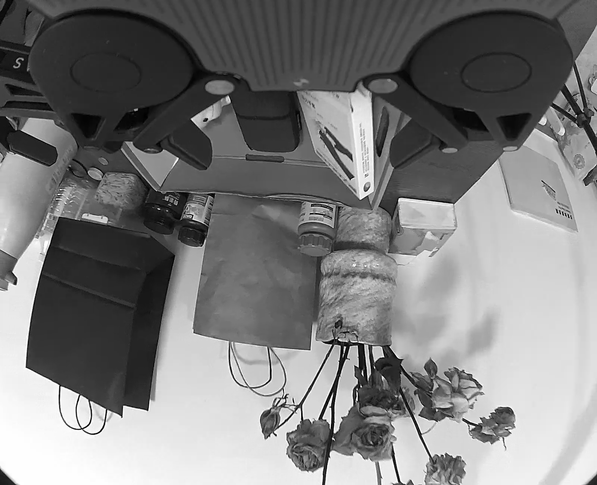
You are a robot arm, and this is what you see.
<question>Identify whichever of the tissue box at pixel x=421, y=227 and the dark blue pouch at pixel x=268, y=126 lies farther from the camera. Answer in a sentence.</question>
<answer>Comparing the dark blue pouch at pixel x=268, y=126 and the tissue box at pixel x=421, y=227, the more distant object is the tissue box.</answer>
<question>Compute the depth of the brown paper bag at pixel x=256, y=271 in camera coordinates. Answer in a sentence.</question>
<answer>The scene depth at the brown paper bag at pixel x=256, y=271 is 45.4 cm.</answer>
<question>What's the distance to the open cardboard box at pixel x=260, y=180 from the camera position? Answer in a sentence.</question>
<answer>From where the picture was taken, the open cardboard box at pixel x=260, y=180 is about 38.4 cm away.</answer>
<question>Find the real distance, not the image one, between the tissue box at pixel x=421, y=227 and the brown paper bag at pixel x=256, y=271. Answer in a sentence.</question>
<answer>The tissue box at pixel x=421, y=227 and the brown paper bag at pixel x=256, y=271 sit about 27.7 cm from each other.</answer>
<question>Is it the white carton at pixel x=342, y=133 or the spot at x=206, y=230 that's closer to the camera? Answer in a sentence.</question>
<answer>Of the two, the white carton at pixel x=342, y=133 and the spot at x=206, y=230, the one nearest the camera is the white carton at pixel x=342, y=133.</answer>
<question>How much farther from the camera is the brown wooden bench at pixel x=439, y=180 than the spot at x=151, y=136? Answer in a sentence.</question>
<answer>The camera's distance to the brown wooden bench at pixel x=439, y=180 is greater than its distance to the spot at x=151, y=136 by 29.9 cm.</answer>
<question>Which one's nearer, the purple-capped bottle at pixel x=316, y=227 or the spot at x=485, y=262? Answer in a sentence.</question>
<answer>Between the purple-capped bottle at pixel x=316, y=227 and the spot at x=485, y=262, the one closer to the camera is the purple-capped bottle at pixel x=316, y=227.</answer>
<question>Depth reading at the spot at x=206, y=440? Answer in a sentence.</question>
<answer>From where the picture was taken, the spot at x=206, y=440 is about 39.3 cm away.</answer>
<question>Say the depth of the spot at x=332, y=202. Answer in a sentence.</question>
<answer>The range from the camera to the spot at x=332, y=202 is 36.6 cm.</answer>
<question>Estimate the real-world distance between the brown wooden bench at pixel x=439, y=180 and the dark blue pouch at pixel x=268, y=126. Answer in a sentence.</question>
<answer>Going straight from the brown wooden bench at pixel x=439, y=180 to the dark blue pouch at pixel x=268, y=126 covers 26.5 cm.</answer>
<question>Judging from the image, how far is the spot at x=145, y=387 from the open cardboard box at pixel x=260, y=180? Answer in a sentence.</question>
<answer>The actual distance between the spot at x=145, y=387 and the open cardboard box at pixel x=260, y=180 is close to 42.2 cm.</answer>
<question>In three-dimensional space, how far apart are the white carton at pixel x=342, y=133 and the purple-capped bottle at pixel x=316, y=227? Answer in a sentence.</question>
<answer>The actual distance between the white carton at pixel x=342, y=133 and the purple-capped bottle at pixel x=316, y=227 is close to 21.4 cm.</answer>
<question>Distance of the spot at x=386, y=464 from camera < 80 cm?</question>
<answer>yes</answer>
